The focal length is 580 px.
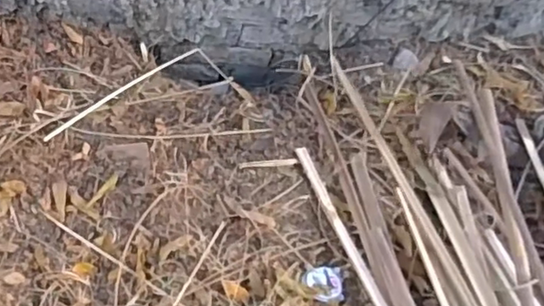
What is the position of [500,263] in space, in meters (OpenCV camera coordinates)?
(0.305, 0.147, 0.875)

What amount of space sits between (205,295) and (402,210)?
12.32 inches

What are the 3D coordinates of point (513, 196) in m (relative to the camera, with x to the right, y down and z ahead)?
(0.342, 0.059, 0.918)

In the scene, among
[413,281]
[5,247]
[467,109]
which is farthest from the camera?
[467,109]

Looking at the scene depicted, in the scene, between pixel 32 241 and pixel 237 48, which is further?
pixel 237 48

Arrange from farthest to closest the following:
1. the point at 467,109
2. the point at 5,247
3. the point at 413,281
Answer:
1. the point at 467,109
2. the point at 413,281
3. the point at 5,247

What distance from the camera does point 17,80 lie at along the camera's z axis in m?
0.863

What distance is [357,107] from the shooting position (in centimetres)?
98.6

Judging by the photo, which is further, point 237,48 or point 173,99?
point 237,48

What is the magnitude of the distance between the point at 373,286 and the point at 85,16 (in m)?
0.612

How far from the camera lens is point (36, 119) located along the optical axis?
836 millimetres

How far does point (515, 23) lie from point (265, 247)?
597mm

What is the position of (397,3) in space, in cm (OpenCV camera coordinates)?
(20.2, -24.7, 98.4)

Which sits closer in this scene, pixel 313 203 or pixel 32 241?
pixel 32 241

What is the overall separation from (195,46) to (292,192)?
325mm

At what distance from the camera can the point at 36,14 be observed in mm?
900

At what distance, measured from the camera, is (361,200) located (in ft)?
2.995

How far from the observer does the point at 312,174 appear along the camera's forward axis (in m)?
0.913

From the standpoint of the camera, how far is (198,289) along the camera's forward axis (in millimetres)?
801

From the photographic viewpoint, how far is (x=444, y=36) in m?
1.073

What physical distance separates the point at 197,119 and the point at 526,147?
0.513 metres

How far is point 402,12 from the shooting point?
1.013 m

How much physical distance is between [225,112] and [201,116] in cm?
4.0
